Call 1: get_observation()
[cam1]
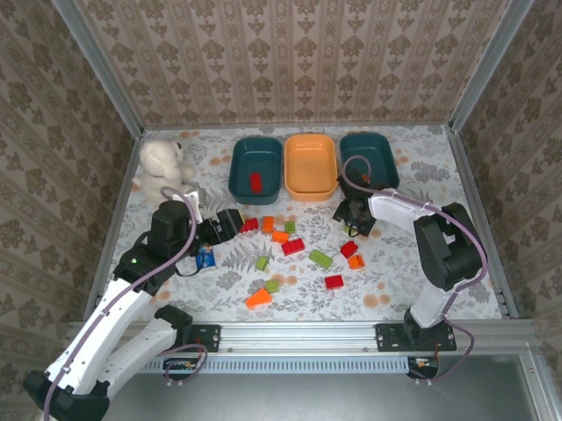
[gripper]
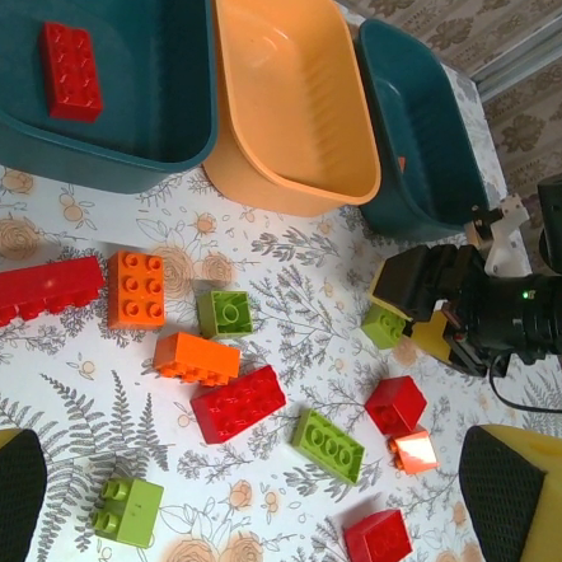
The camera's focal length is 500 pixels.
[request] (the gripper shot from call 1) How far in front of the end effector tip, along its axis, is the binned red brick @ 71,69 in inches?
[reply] 11.5 inches.
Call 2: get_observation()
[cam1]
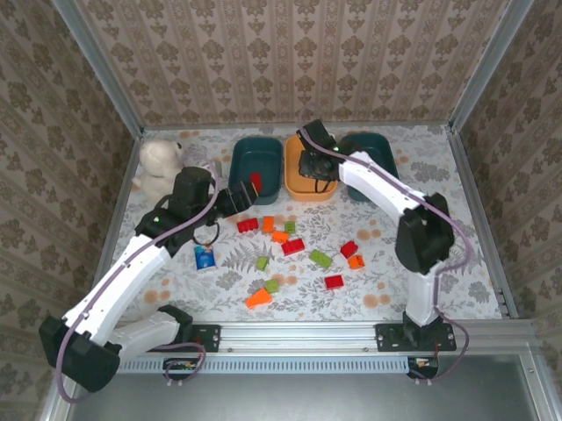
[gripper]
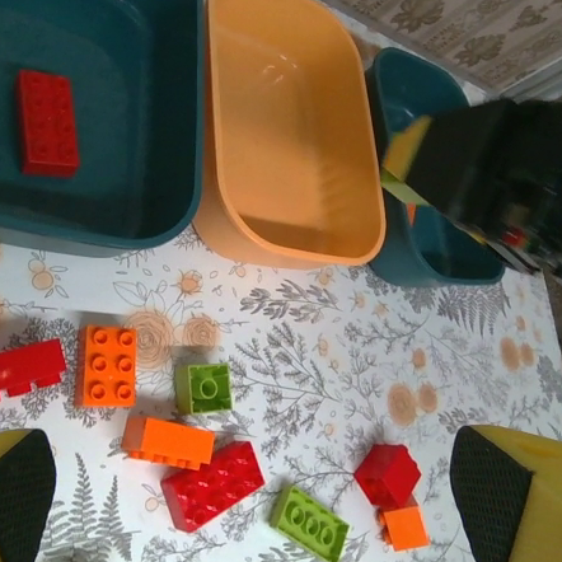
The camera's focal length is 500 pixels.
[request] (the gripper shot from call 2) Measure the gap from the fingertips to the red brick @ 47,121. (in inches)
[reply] 11.1 inches.
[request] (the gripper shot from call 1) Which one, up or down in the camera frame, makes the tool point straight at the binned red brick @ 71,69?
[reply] Up.
